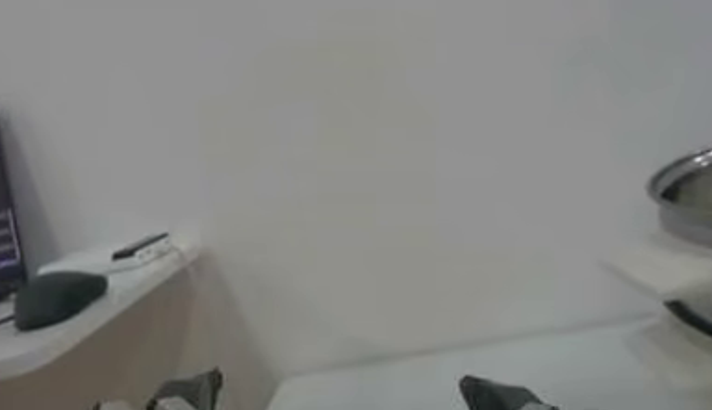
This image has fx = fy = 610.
- Which of the two, the point at (143, 353) or the point at (646, 230), is further from the camera? Answer in a sentence.
- Of the point at (143, 353) and the point at (646, 230), the one farther from the camera is the point at (143, 353).
- The point at (236, 271) from the point at (249, 114), distance? No need to be exact. Answer in a sentence.
- Going straight from the point at (236, 271) to the point at (249, 114) covers 204 mm.
- does the camera sit more than 1000 mm from the point at (249, 114)
- nope
- Could you work out the distance between the point at (356, 331) and the point at (210, 91)? No need to be exact. Answer in a sentence.
- The vector from the point at (356, 331) to the point at (210, 91) has a length of 353 mm.
- In this picture, how far from the camera is the point at (356, 331)? No need to be exact. Answer in a sentence.
- The point at (356, 331) appears at a camera distance of 774 mm.
- the depth at the point at (560, 114)? No need to be exact. Answer in a sentence.
- The z-distance from the camera to the point at (560, 114) is 692 mm.
- How far is the point at (210, 91) from me, looking through this camera? No need to be exact. Answer in a sentence.
- By my estimate, the point at (210, 91) is 759 mm from the camera.
